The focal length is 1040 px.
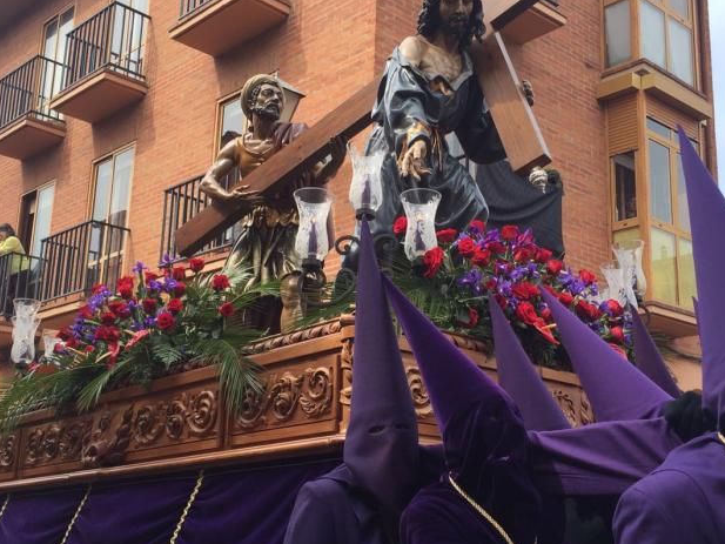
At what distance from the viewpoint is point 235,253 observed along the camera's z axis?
5510mm

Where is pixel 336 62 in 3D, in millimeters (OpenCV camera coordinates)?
(-270, -2190, 10881)

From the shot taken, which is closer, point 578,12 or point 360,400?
point 360,400

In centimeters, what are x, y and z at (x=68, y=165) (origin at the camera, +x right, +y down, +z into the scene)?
(-431, -157, 1531)

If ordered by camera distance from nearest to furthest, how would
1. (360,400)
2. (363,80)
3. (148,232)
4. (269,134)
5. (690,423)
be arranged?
(690,423), (360,400), (269,134), (363,80), (148,232)

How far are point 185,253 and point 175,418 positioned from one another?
133 centimetres

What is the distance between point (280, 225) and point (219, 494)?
168 cm

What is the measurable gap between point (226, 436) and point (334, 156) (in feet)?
5.32

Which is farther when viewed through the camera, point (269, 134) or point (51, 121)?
point (51, 121)

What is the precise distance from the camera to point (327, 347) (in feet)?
13.0

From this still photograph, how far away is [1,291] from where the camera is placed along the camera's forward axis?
1517 cm

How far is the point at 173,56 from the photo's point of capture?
13703 mm

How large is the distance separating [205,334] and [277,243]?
750 millimetres

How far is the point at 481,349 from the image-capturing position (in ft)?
13.5

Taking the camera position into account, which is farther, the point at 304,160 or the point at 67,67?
the point at 67,67

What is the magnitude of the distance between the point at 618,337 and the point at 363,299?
1646 millimetres

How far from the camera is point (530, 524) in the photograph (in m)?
2.84

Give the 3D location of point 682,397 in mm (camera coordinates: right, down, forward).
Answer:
(760, 299, 2457)

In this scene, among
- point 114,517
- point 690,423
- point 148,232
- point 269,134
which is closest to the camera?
point 690,423

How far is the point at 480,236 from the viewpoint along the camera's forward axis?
4.60 meters

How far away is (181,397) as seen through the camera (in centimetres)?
464

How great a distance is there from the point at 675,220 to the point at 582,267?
1.90 m

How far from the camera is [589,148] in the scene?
1300 cm
